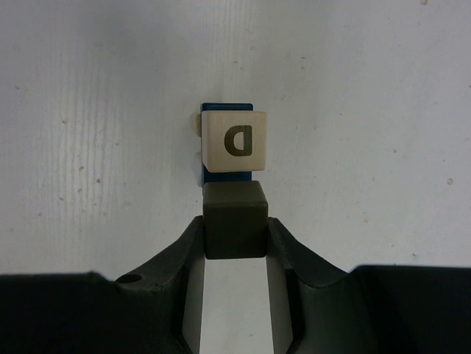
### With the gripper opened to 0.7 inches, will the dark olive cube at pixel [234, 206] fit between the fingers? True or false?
False.

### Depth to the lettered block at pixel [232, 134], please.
5.7 inches.

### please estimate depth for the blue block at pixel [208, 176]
6.3 inches.

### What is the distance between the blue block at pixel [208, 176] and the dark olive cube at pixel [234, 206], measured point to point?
1.5 inches.

